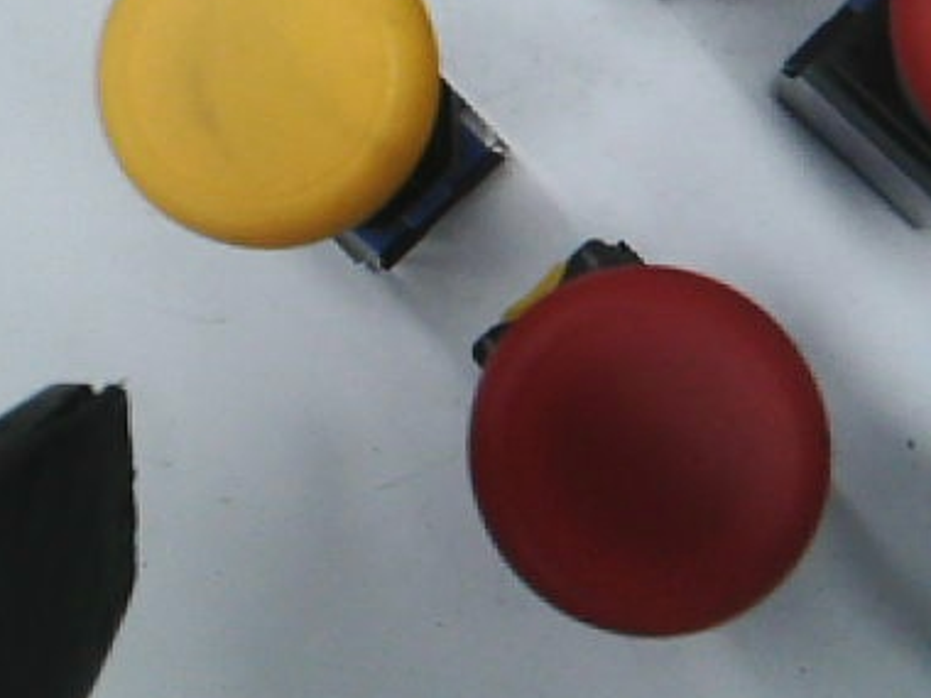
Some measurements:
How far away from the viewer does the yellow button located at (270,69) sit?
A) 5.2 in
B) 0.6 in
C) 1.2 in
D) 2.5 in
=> A
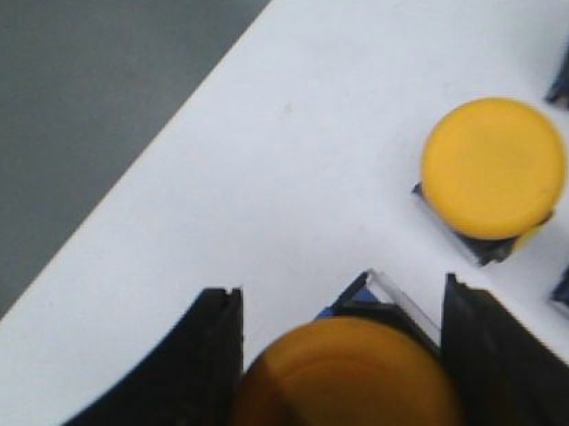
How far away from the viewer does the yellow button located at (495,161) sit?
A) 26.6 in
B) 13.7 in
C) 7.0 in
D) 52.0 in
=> C
